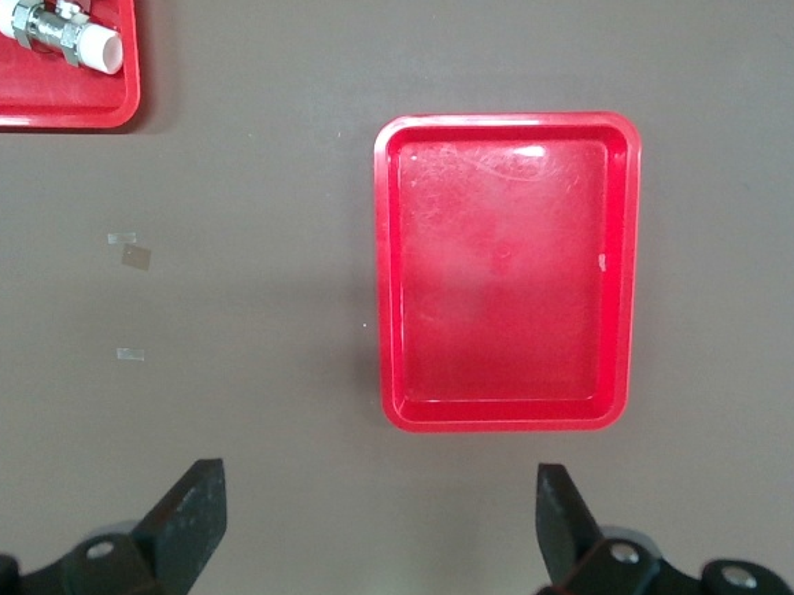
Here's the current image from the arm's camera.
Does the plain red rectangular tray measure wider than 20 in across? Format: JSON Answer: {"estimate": false}
